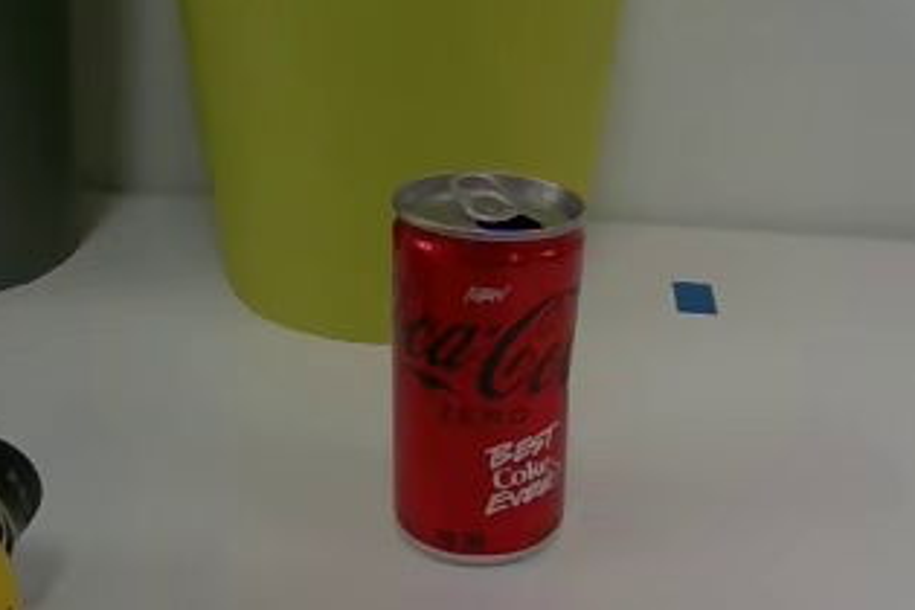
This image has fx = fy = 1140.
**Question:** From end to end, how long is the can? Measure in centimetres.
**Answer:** 11.1

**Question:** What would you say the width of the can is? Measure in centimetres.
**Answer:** 4.9

